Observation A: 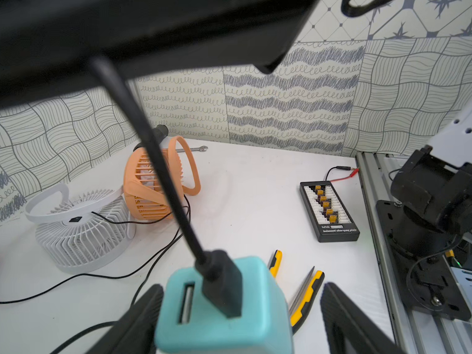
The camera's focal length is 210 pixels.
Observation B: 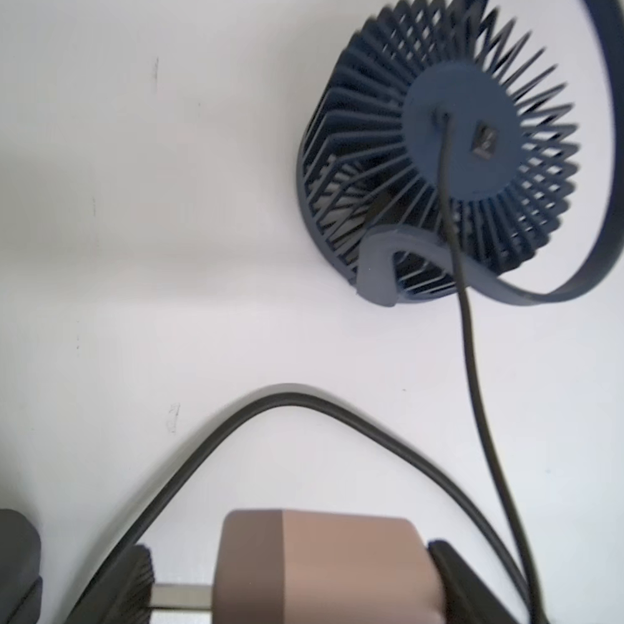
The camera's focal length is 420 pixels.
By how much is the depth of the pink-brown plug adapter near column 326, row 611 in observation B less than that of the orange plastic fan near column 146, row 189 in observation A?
0.269 m

